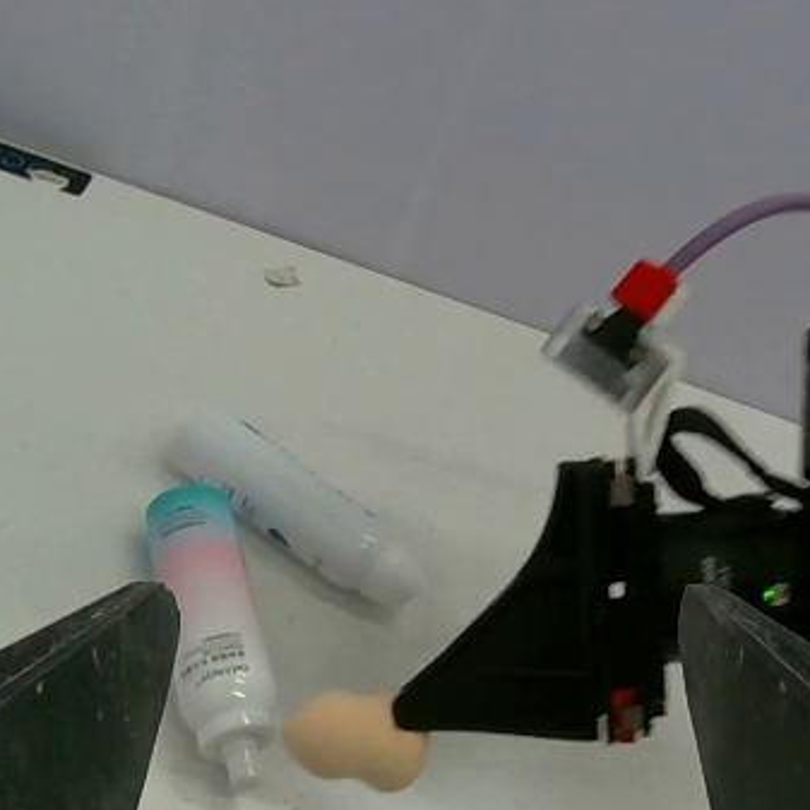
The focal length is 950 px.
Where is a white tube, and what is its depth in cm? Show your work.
Position in the image: (280, 496)
Edge pixels: (187, 428), (412, 593)
Size in pixels = sqrt((412 - 187)^2 + (593 - 428)^2) = 279 px
Actual size ≈ 15.4 cm
Distance = focal length * actual size / size in pixels = 950 * 15.4 / 279 = 52.4 cm
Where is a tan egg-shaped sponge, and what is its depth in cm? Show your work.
Position in the image: (344, 736)
Edge pixels: (284, 742), (426, 742)
Size in pixels = 426 - 284 = 142 px
Actual size ≈ 5.3 cm
Distance = focal length * actual size / size in pixels = 950 * 5.3 / 142 = 35.5 cm
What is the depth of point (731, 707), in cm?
12.3
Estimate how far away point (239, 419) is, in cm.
53.8
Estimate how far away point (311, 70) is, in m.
0.656
